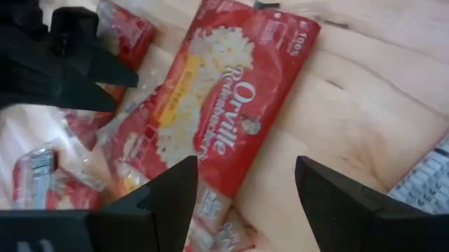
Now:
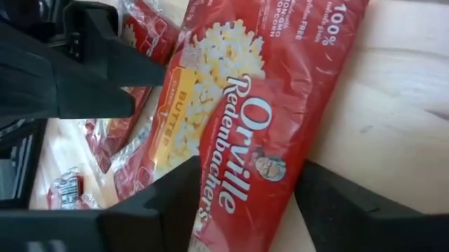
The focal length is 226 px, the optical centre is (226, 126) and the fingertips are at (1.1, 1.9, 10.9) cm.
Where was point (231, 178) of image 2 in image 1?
[223, 132]
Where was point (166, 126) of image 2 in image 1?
[172, 96]
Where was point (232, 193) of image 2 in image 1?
[223, 141]
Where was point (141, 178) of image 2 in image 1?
[146, 134]
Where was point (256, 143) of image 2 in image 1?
[243, 111]
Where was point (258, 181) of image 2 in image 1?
[242, 134]
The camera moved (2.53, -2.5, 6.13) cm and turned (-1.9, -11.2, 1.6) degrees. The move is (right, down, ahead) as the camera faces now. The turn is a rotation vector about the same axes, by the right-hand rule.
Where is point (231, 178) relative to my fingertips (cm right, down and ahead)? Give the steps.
In image 1: (223, 132)
Lens distortion: small
Without the rotation = (223, 132) rotated by (1.9, 11.2, -1.6) degrees = (268, 124)
Disparity in y = 124 − 178 = -54 px
Pixels from centre = 124 − 126 = -2 px
Depth = (focal length × move down − pixels from centre × move ahead) / disparity = (226 × (-2.5) − (-2) × 6.13) / (-54) = (-565 − (-12.26)) / (-54) = -552.74 / (-54) = 10.2 cm
Right of the camera = (x − centre x) × depth / focal length = (231 − 226) × 10.2 / 226 = 0.2 cm
Down from the camera = (y − centre y) × depth / focal length = (178 − 126) × 10.2 / 226 = 2.3 cm
Offset = (right, down, depth) − fingertips = (0.2, 2.3, 10.2) − (1.1, 1.9, 10.9) = (-0.9, 0.4, -0.7) cm
Between the fingers? yes
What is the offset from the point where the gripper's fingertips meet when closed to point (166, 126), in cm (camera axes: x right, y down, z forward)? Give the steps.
In image 1: (172, 96)
Lens distortion: small
Without the rotation = (172, 96) rotated by (1.9, 11.2, -1.6) degrees = (216, 90)
Disparity in x = 216 − 166 = 50 px
Pixels from centre = 216 − 226 = -10 px
Depth = (focal length × move right − pixels from centre × move ahead) / disparity = (226 × 2.53 − (-10) × 6.13) / 50 = (571.78 − (-61.3)) / 50 = 633.08 / 50 = 12.7 cm
Right of the camera = (x − centre x) × depth / focal length = (166 − 226) × 12.7 / 226 = -3.4 cm
Down from the camera = (y − centre y) × depth / focal length = (126 − 126) × 12.7 / 226 = 0.0 cm
Offset = (right, down, depth) − fingertips = (-3.4, 0.0, 12.7) − (1.1, 1.9, 10.9) = (-4.5, -1.9, 1.8) cm
Between the fingers? no
